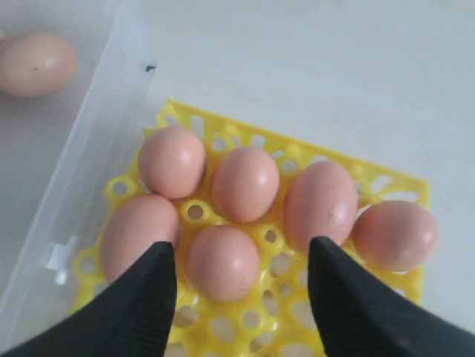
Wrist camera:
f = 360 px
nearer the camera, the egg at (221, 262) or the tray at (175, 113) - The egg
